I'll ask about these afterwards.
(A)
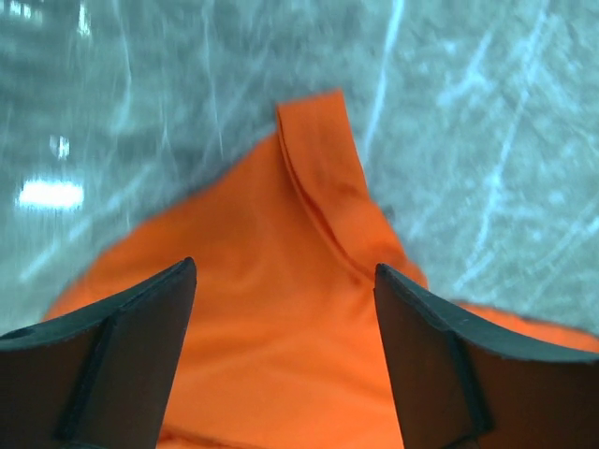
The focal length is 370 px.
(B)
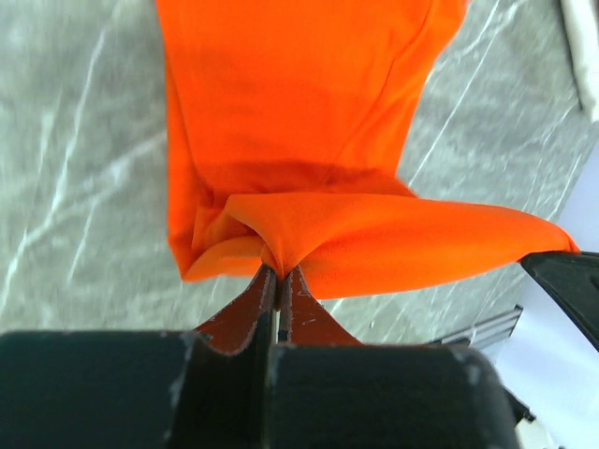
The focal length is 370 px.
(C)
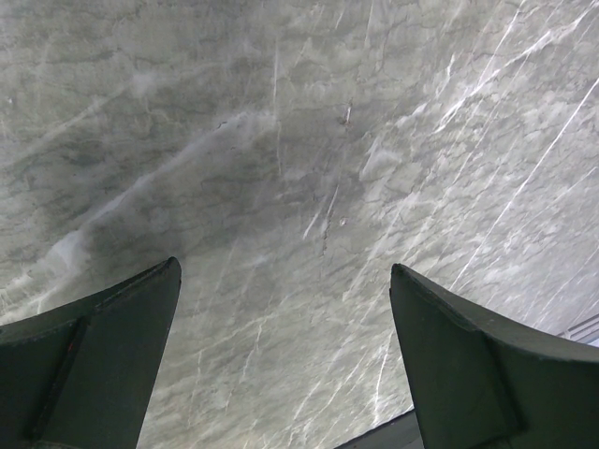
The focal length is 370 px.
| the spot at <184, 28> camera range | 11.3 centimetres |
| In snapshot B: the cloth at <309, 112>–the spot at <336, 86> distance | 2.8 centimetres |
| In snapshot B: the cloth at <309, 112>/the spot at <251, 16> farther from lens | the cloth at <309, 112> |
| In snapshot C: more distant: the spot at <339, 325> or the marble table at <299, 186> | the spot at <339, 325> |
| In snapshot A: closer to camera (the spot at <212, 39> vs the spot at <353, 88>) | the spot at <212, 39> |
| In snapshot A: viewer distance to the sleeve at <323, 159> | 19.0 centimetres |
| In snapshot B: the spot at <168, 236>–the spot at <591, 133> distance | 65.3 centimetres |
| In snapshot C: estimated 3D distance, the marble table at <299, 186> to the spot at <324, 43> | 5.9 centimetres |
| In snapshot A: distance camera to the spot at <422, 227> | 24.7 centimetres |
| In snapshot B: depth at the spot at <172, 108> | 21.8 centimetres |
